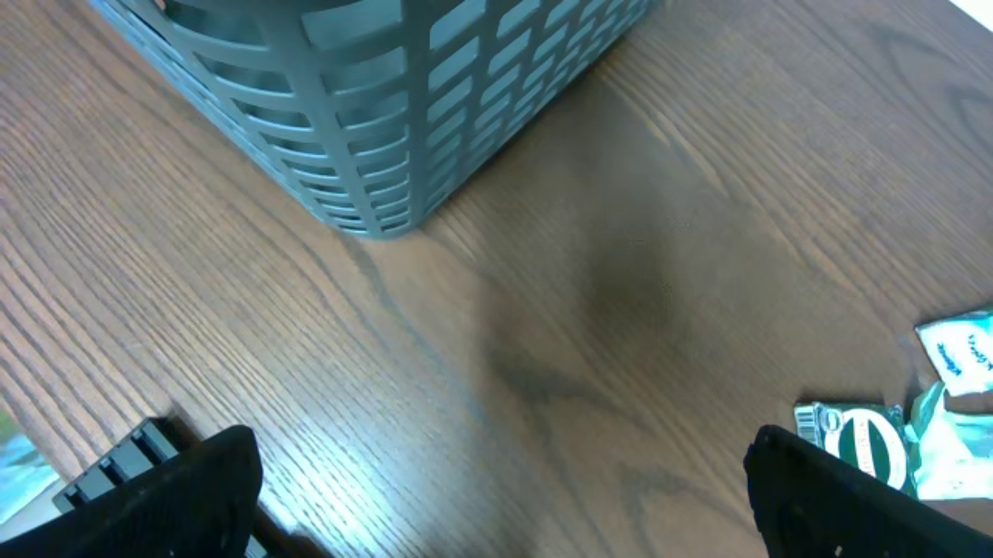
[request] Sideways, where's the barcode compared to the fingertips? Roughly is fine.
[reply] Right 206 mm.
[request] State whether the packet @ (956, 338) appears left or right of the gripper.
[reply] Right.
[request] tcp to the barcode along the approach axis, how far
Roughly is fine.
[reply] 193 mm.
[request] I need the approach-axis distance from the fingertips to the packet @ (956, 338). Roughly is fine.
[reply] 232 mm.
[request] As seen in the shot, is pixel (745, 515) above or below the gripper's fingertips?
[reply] Below.
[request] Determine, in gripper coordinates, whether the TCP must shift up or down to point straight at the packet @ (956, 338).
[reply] Down.
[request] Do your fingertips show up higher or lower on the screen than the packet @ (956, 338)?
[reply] Lower.
